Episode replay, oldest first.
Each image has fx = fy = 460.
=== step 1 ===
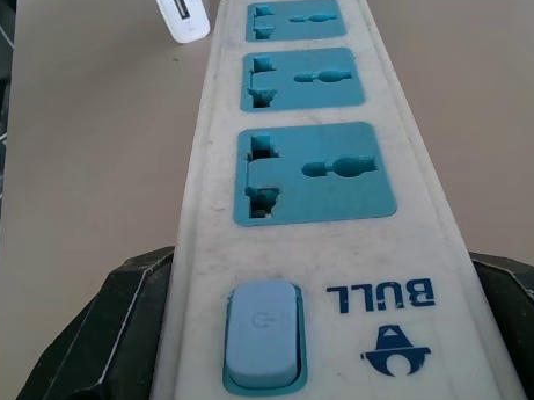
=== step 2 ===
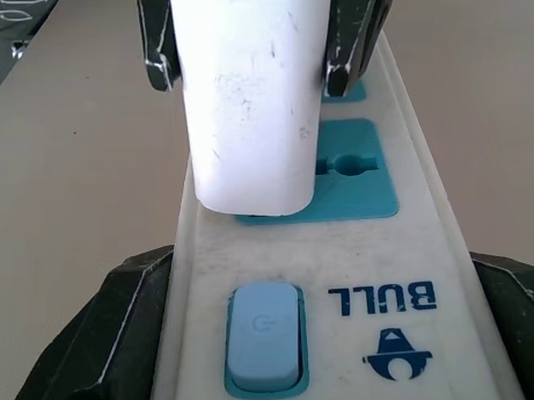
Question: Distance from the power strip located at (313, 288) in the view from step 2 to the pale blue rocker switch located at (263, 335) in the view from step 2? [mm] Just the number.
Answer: 14

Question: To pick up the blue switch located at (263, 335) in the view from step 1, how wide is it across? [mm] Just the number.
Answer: 12

